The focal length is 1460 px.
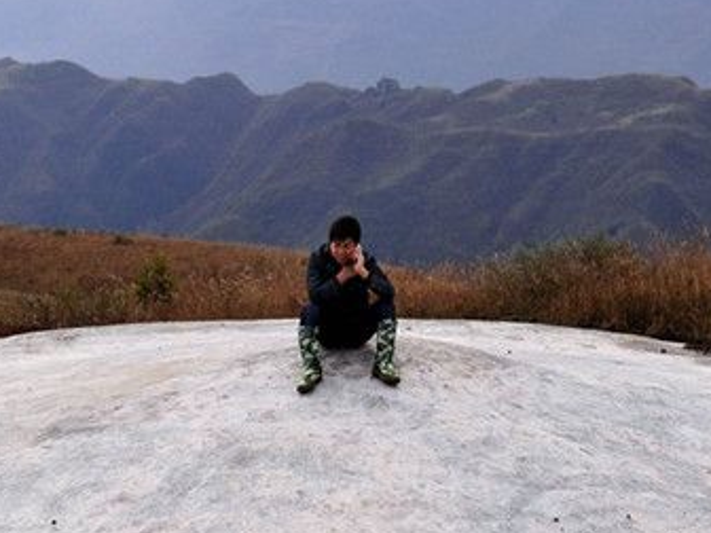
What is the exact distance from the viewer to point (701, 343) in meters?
11.8

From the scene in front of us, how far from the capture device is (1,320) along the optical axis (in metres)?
15.6

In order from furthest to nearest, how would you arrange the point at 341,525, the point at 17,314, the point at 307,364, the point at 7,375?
the point at 17,314
the point at 7,375
the point at 307,364
the point at 341,525

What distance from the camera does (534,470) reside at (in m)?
6.97

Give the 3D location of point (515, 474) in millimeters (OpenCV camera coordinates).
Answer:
(755, 985, 6913)

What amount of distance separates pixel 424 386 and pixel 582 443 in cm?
86

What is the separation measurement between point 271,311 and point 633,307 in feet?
11.2

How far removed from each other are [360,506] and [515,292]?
7.63m

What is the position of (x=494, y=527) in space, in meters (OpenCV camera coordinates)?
(0.61, 1.16, 6.47)

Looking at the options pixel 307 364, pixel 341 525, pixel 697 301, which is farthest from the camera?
pixel 697 301

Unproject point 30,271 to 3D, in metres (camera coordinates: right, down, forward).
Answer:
(-7.55, 0.12, 34.02)

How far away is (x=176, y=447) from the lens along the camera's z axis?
280 inches

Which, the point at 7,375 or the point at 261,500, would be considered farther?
the point at 7,375

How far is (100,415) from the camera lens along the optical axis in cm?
772

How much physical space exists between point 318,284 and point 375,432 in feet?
3.07

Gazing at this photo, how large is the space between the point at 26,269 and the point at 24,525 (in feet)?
92.5

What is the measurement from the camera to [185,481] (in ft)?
22.4

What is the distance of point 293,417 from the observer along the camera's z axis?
721 cm

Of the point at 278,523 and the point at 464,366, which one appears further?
the point at 464,366

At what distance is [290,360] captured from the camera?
7.84 m

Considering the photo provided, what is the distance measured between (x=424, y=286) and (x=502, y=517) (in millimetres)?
8363

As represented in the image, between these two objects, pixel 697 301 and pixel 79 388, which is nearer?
pixel 79 388

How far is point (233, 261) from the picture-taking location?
3148 centimetres
